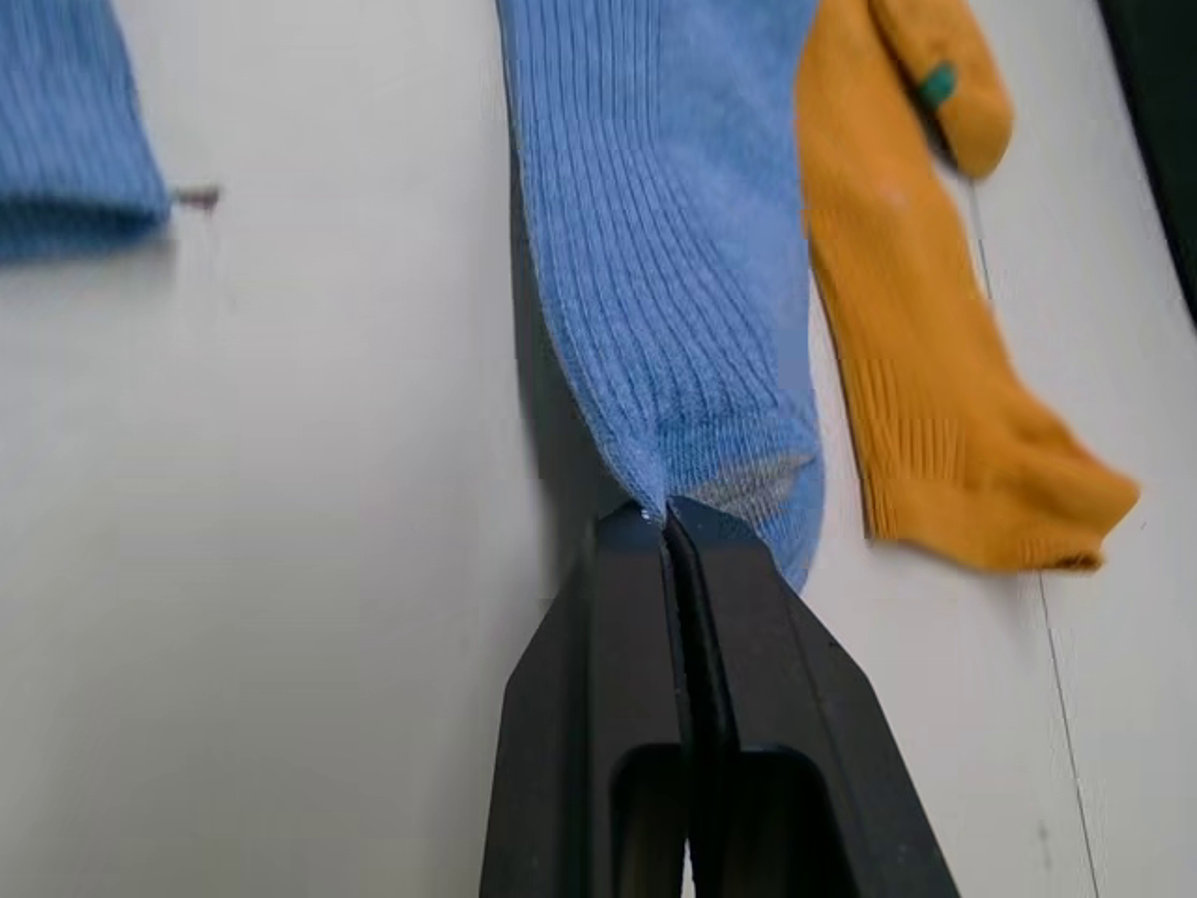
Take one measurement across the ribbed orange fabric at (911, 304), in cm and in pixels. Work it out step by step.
Actual size ~ 14.3 cm
Endpoints: (802, 59), (1030, 568)
Size in the image = sqrt((1030 - 802)**2 + (568 - 59)**2) = 558 px
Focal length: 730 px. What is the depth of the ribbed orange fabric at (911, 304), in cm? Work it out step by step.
Distance = focal length * actual size / size in the image = 730 * 14.3 / 558 = 18.7 cm
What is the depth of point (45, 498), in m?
0.081
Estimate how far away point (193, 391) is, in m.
0.091
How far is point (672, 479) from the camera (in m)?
0.111
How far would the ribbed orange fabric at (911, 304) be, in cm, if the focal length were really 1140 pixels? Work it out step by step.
Distance = focal length * actual size / size in the image = 1140 * 14.3 / 558 = 29.2 cm
